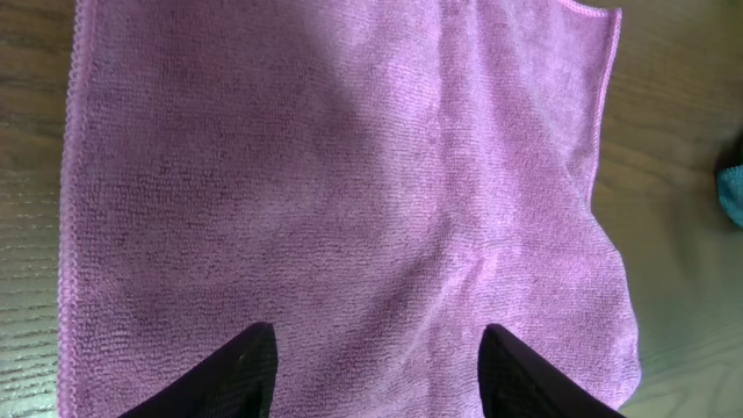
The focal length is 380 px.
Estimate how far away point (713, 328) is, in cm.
36.1
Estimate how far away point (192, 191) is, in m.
0.14
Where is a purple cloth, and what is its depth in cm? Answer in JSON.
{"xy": [331, 150], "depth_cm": 16.8}
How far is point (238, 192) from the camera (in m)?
0.15
